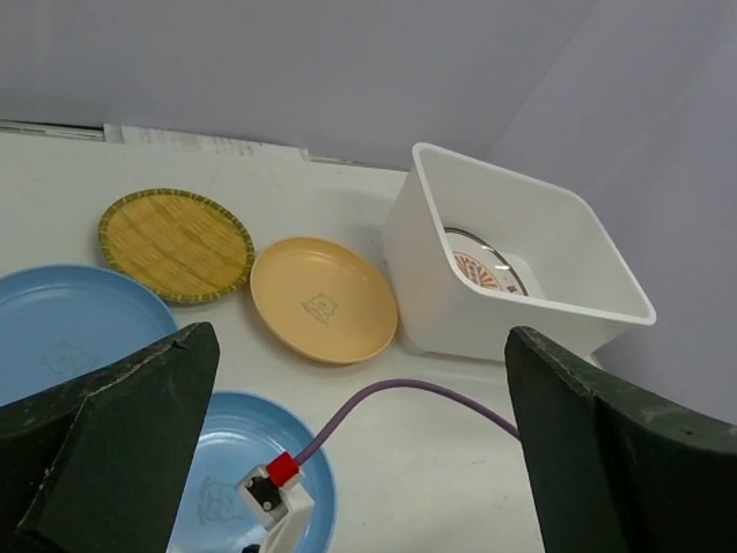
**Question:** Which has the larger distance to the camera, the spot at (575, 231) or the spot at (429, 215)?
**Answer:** the spot at (575, 231)

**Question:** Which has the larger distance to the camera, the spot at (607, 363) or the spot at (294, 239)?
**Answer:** the spot at (607, 363)

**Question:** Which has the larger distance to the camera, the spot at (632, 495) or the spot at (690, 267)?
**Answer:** the spot at (690, 267)

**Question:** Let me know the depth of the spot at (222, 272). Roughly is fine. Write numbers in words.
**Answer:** sixty-four centimetres

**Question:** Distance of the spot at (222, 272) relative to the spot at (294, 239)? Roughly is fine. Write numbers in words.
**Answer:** eleven centimetres

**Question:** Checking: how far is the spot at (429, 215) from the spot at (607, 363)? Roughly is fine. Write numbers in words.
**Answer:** fifty centimetres

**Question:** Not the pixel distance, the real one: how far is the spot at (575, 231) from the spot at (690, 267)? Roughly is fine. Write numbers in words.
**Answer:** eighteen centimetres

